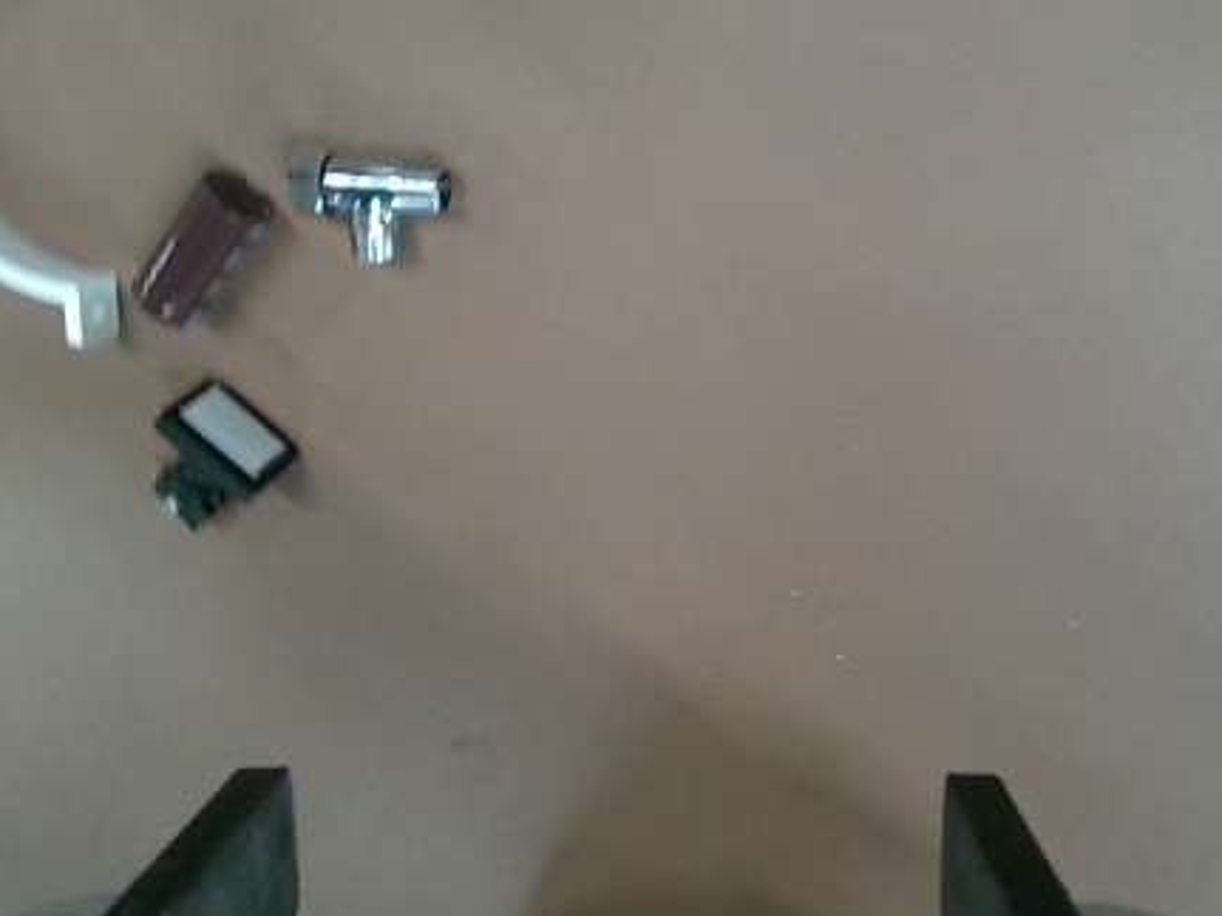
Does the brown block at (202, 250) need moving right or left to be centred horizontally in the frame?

right

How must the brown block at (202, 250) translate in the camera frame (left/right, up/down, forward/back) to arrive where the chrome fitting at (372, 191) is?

right 7.1 cm / up 1.9 cm / back 1.7 cm

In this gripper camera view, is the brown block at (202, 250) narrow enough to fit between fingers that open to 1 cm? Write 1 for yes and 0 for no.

0

